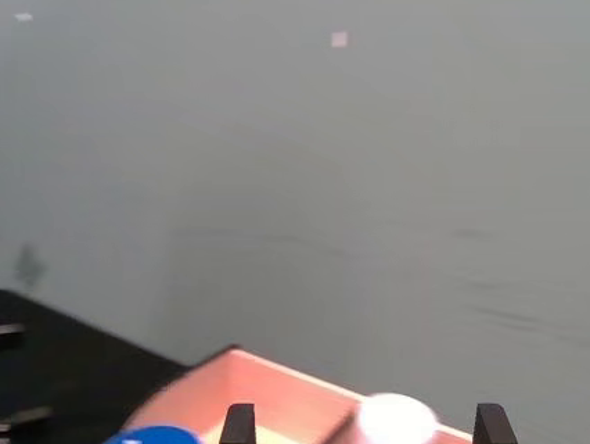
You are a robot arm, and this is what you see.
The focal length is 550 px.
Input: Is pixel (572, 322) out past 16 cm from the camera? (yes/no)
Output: Yes
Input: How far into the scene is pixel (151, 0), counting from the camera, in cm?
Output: 56.4 cm
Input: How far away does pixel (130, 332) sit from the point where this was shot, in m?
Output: 0.693 m
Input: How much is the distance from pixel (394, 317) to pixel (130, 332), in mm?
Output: 368 mm
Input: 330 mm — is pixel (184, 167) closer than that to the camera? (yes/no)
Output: No
